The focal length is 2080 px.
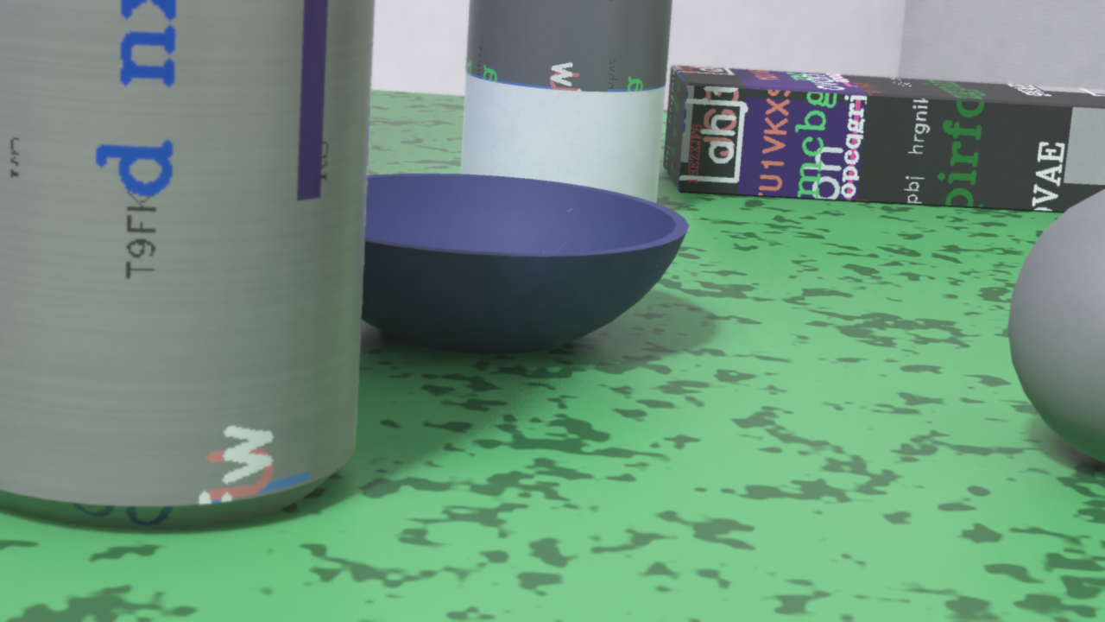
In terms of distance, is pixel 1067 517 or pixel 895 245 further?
pixel 895 245

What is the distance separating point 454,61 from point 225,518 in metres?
3.559

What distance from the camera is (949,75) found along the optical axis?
14.767 ft

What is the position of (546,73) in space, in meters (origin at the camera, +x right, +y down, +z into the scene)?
(-0.002, -0.068, 0.595)

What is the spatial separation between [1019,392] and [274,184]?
199 mm

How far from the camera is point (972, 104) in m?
0.671

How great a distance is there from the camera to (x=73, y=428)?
0.331 metres

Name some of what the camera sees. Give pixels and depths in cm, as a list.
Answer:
- bowl (501, 283): 43.4 cm

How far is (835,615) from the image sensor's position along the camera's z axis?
324 millimetres

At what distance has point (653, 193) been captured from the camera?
2.044 ft

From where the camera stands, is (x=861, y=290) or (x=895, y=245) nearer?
(x=861, y=290)

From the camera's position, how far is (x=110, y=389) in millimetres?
329

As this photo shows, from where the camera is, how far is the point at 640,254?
447mm

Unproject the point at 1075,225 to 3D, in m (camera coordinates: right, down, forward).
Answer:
(0.099, -0.016, 0.394)

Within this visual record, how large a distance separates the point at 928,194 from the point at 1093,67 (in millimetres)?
3683

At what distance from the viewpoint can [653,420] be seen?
1.380ft

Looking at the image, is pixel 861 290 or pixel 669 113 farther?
pixel 669 113

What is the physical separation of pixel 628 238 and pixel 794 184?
0.186 meters
